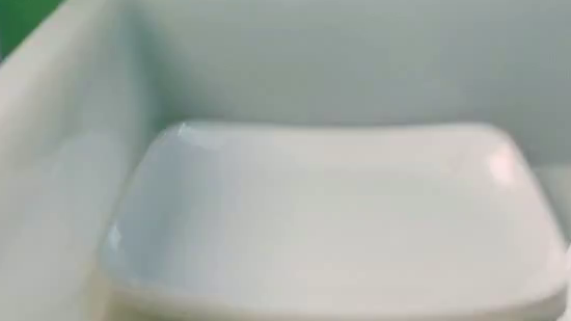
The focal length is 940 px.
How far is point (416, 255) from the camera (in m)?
0.491
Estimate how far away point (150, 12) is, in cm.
60.9
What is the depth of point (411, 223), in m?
0.523
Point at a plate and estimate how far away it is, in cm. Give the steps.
Position in the image: (340, 233)
Opposite edges: (110, 228), (560, 231)
Size in pixels = sqrt((560 - 110)**2 + (231 - 228)**2) = 450 px
Actual size ~ 23.4 cm
Depth = focal length * actual size / size in pixels = 940 * 23.4 / 450 = 48.9 cm
